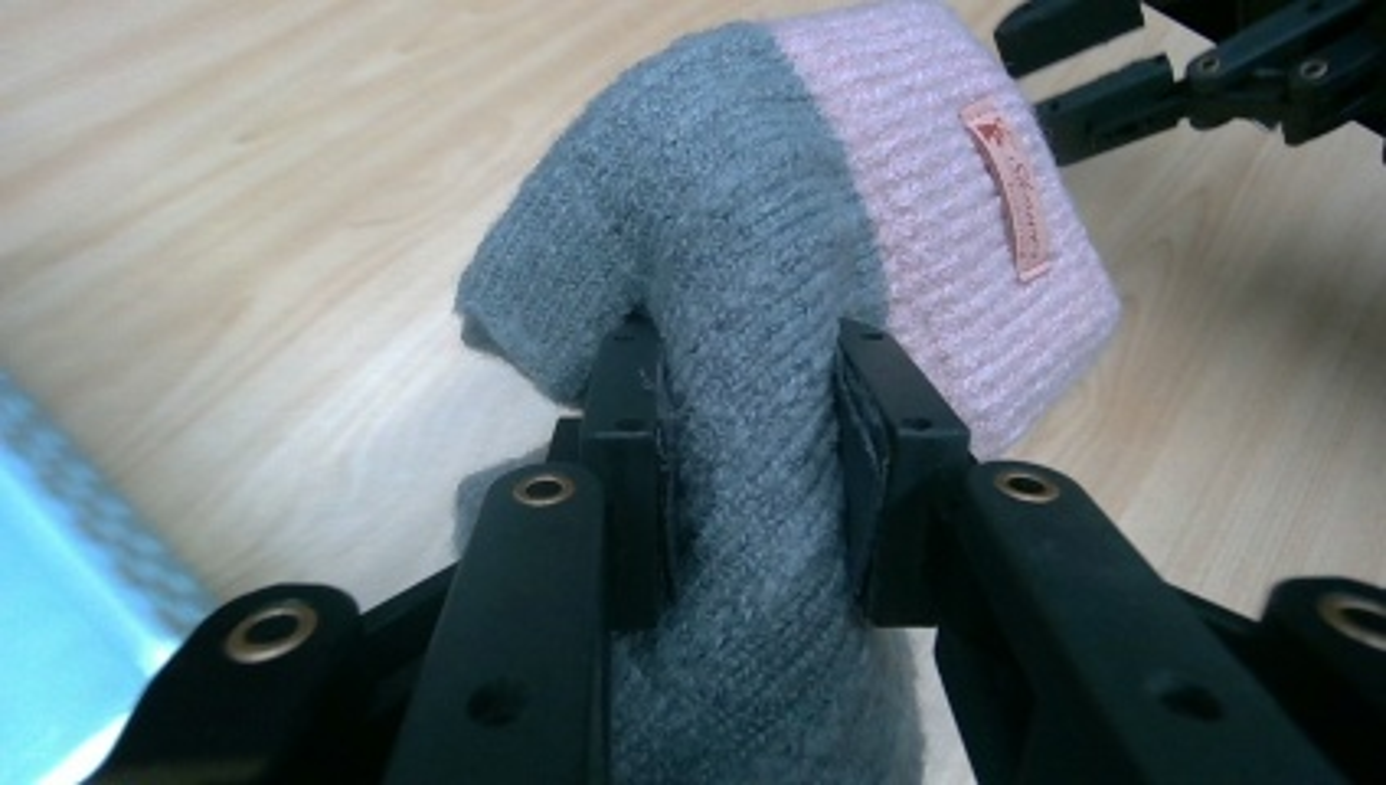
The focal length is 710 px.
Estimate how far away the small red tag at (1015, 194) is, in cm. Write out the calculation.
Physical size ≈ 3.3 cm
Opposite edges: (983, 103), (1042, 270)
Apparent size = sqrt((1042 - 983)^2 + (270 - 103)^2) = 177 px
Depth = focal length * physical size / apparent size = 710 * 3.3 / 177 = 13.2 cm
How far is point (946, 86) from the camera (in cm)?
13.0
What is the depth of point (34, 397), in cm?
22.2
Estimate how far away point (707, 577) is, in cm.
9.1
